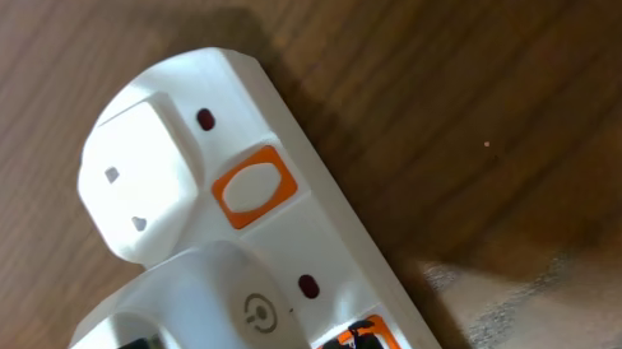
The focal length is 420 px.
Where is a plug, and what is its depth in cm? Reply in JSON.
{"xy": [135, 180], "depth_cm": 12.5}
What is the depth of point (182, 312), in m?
0.09
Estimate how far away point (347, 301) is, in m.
0.11
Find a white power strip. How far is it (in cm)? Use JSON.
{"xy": [198, 142], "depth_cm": 11.8}
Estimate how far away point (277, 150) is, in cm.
11.5
